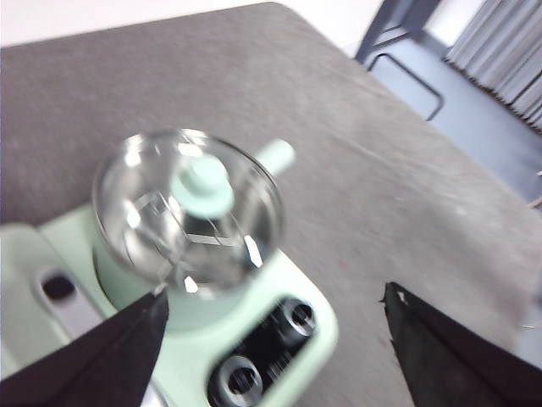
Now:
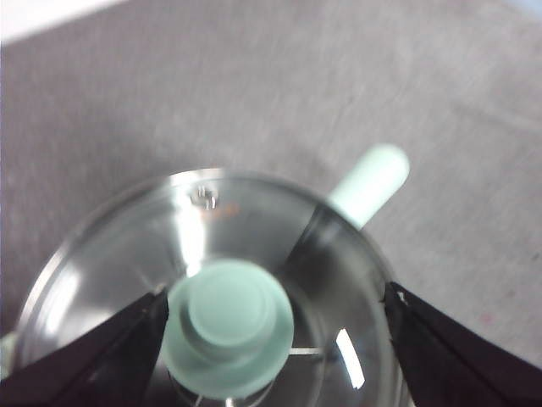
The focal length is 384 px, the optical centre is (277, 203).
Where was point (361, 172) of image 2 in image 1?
[268, 152]
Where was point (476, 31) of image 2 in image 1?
[350, 94]
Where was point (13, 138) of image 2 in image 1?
[13, 116]
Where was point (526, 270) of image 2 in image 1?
[367, 238]
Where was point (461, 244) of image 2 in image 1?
[329, 220]
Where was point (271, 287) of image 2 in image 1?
[227, 172]
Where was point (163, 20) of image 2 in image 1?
[130, 51]
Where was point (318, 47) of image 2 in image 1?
[244, 87]
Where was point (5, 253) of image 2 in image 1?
[11, 193]
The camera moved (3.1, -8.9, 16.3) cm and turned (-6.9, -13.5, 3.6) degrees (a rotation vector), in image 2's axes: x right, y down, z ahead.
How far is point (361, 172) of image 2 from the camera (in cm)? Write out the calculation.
In image 1: (268, 152)
Lens distortion: small
Corrected for the turn = (268, 152) rotated by (6.9, 13.5, -3.6) degrees = (356, 100)
Shift in y = 100 − 172 = -72 px
Pixels from centre = 100 − 203 = -103 px
Depth = (focal length × move down − pixels from centre × move ahead) ÷ shift = (384 × (-8.9) − (-103) × 16.3) ÷ (-72) = (-3417.6 − (-1678.9)) ÷ (-72) = -1738.7 ÷ (-72) = 24.1 cm
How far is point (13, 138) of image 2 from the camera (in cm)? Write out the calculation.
In image 1: (13, 116)
Lens distortion: small
Corrected for the turn = (13, 116) rotated by (6.9, 13.5, -3.6) degrees = (118, 92)
Shift in x = 118 − 13 = 105 px
Pixels from centre = 118 − 277 = -159 px
Depth = (focal length × move right − pixels from centre × move ahead) ÷ shift = (384 × 3.1 − (-159) × 16.3) ÷ 105 = (1190.4 − (-2591.7)) ÷ 105 = 3782.1 ÷ 105 = 36.0 cm
